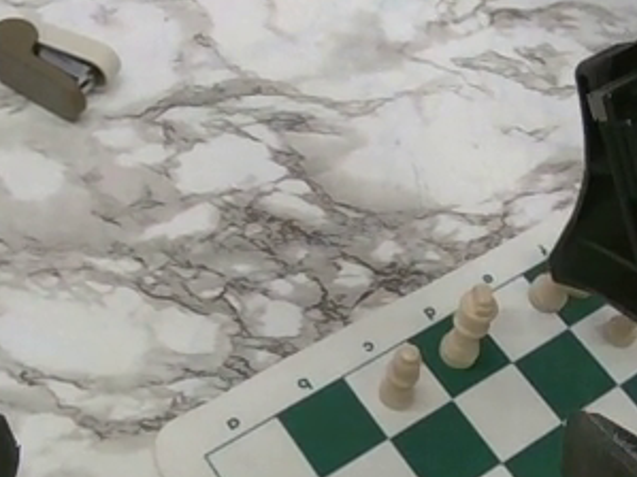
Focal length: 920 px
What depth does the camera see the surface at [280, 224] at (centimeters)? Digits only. 48
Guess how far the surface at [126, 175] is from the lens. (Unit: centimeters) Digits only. 49
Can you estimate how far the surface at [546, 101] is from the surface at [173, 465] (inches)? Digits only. 12
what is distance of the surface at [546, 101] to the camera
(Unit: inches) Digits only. 21
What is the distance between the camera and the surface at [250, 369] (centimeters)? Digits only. 43
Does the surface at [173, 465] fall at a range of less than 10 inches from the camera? no
